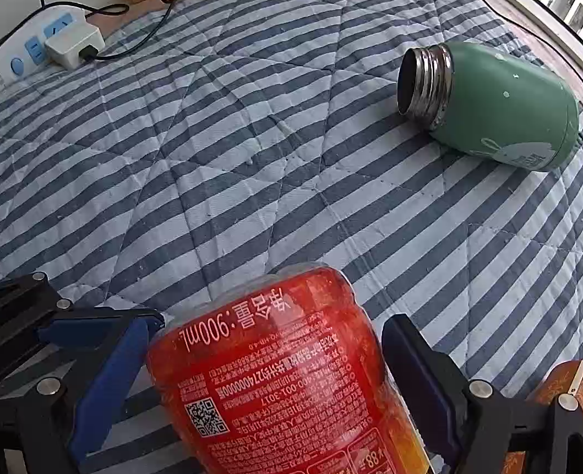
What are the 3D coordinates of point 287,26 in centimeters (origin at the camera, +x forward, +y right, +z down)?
(25.4, 0.0, -18.2)

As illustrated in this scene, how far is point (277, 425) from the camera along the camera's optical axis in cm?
8.2

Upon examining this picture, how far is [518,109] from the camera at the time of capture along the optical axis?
0.162 meters

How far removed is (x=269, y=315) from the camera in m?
0.092

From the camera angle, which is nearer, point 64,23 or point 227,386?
point 227,386

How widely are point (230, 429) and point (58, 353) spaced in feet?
0.456

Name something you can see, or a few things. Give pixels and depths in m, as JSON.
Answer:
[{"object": "green flask", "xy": [490, 104], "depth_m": 0.165}]

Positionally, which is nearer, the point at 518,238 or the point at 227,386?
the point at 227,386

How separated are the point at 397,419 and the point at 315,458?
3.2 cm

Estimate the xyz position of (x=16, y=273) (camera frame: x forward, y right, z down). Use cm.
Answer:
(17.0, -18.1, 2.6)

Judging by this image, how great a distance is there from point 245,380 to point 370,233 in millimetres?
126

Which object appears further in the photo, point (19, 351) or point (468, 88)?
point (468, 88)

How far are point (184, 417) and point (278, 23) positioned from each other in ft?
0.963

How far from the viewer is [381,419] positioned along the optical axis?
0.092 meters

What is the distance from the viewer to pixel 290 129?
21.2 centimetres

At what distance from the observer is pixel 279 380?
0.281 ft

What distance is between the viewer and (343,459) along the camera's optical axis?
81 millimetres

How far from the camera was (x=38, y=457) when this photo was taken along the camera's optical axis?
44mm
